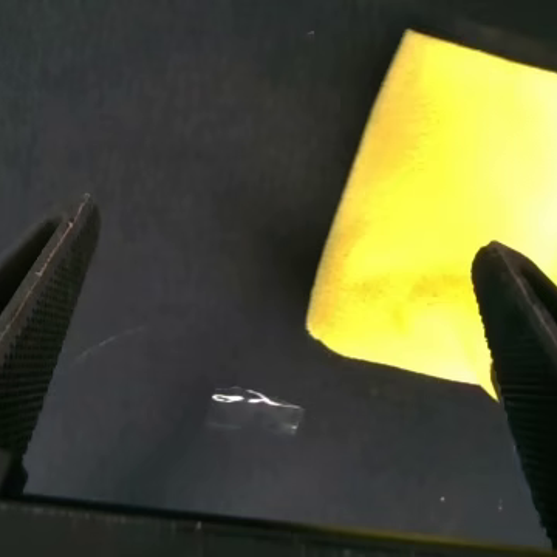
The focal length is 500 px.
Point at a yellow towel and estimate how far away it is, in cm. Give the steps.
Location: (480, 169)
Edge pixels: (420, 372), (522, 65)
Apparent span = sqrt((522 - 420)^2 + (372 - 65)^2) = 324 px
Actual span ≈ 14.0 cm
Distance from the camera = focal length * actual span / apparent span = 500 * 14.0 / 324 = 21.6 cm
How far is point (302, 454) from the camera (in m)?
0.341
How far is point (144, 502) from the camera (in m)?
0.362
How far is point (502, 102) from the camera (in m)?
0.201
